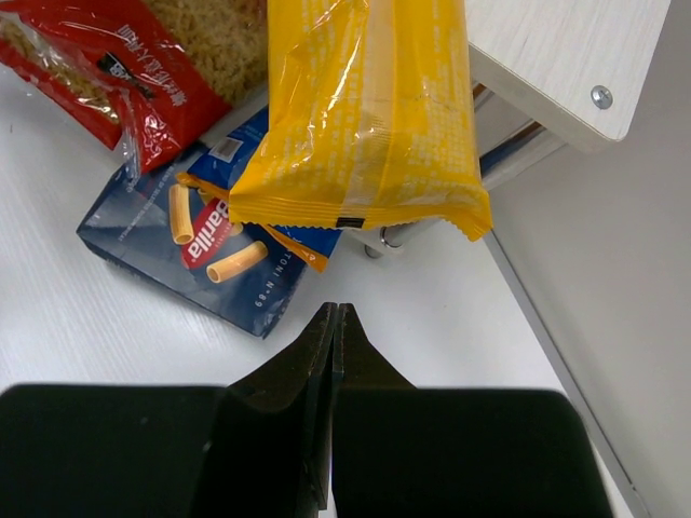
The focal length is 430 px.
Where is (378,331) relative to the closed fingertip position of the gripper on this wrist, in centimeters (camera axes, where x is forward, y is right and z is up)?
(36.4, 3.4, -7.3)

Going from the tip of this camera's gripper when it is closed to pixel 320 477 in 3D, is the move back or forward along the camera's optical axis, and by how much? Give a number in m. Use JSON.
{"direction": "back", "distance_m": 0.077}

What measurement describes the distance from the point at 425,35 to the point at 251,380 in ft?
0.40

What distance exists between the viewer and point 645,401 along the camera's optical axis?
0.51 m

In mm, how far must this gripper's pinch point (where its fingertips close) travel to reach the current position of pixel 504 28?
149

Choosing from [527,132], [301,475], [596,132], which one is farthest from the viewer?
[527,132]

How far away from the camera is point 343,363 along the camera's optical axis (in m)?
0.09

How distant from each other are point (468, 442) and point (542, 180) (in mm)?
525

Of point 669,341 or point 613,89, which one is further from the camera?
point 669,341

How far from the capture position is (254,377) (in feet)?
0.27

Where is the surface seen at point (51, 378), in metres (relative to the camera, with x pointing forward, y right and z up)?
(0.413, -0.300, -0.121)

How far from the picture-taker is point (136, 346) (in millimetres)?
439

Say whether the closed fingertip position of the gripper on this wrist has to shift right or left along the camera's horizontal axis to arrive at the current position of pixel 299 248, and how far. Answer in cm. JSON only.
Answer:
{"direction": "left", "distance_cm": 3.9}

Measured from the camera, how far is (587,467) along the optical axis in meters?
0.03

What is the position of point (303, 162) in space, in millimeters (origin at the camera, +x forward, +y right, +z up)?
(127, -15, 28)

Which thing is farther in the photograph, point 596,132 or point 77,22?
point 77,22

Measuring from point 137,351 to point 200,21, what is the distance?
0.33 meters

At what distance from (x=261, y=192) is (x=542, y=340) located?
55.1 cm

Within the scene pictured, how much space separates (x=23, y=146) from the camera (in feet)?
1.46

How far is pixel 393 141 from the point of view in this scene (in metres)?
0.13

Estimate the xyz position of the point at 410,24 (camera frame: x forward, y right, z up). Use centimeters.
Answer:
(13.6, 1.8, 7.5)

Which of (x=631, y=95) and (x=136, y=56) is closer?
(x=631, y=95)

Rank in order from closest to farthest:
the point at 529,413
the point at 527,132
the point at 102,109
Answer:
the point at 529,413, the point at 527,132, the point at 102,109

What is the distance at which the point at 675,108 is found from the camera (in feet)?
1.14

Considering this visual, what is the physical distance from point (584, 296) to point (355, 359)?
0.51 meters

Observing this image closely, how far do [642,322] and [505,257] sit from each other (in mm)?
182

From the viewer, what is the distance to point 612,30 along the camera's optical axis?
209mm
